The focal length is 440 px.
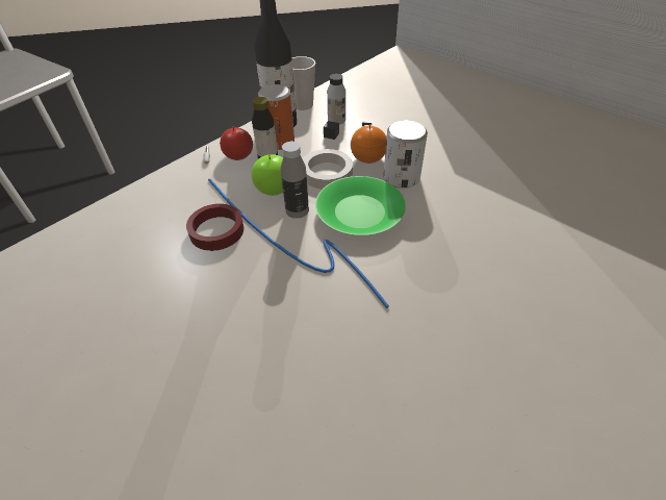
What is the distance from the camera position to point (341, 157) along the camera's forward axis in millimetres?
908

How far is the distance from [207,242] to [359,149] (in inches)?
13.95

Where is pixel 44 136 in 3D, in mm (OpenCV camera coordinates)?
(-1436, -561, 2198)

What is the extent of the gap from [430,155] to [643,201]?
0.41 metres

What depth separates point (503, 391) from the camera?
0.58m

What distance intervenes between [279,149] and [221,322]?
0.45m

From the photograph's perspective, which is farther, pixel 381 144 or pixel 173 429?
pixel 381 144

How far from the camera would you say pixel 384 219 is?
80.2 cm

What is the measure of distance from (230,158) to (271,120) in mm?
125

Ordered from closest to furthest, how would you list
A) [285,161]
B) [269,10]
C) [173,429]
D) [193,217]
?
[173,429] < [285,161] < [193,217] < [269,10]

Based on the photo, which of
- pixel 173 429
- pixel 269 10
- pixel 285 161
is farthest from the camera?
pixel 269 10

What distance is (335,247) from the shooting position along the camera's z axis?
2.479 feet

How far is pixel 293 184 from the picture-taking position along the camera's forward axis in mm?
760

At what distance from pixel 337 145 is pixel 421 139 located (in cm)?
23.8

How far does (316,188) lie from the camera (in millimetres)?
876

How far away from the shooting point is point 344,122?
104.6 cm

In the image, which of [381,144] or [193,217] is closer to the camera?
[193,217]

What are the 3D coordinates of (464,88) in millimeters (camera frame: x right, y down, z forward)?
(344, -422, 1154)

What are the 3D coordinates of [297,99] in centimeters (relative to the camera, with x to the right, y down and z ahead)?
(-8.7, -36.3, 106.6)

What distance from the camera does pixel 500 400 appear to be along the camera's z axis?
57.1 centimetres

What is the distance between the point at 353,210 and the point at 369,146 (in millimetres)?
149

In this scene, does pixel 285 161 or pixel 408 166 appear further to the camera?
pixel 408 166

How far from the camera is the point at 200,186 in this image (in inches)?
34.83
